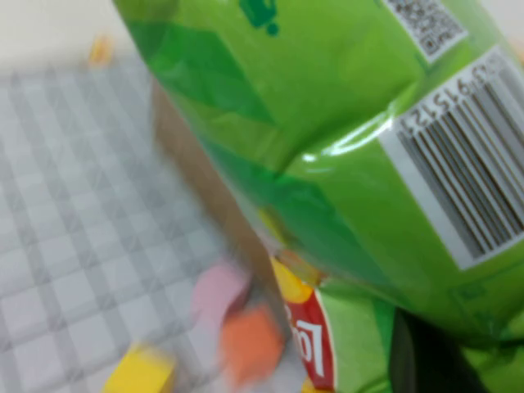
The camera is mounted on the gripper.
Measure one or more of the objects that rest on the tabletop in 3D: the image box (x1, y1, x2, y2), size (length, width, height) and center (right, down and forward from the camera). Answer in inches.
1. orange block: [220, 306, 284, 389], [1.7, 1.7, 1.4], [-0.4, 4.6, 14.7] in
2. pink block: [192, 262, 251, 332], [1.7, 1.4, 1.4], [-1.4, 3.3, 15.7] in

